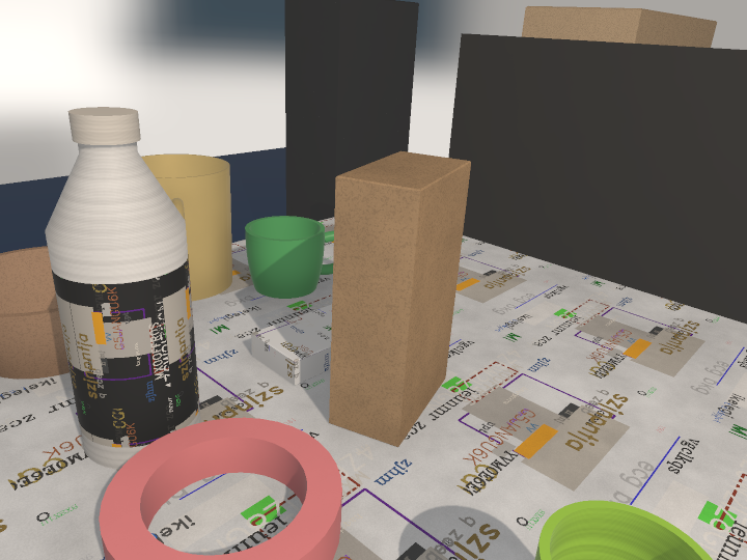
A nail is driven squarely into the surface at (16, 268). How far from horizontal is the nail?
13 degrees.
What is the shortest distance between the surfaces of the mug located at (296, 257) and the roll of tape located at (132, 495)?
20 cm.
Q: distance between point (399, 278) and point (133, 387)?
15 cm.
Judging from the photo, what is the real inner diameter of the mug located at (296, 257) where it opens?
6 cm.
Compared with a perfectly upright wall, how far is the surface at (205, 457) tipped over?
0 degrees.
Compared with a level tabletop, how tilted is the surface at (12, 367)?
71 degrees.
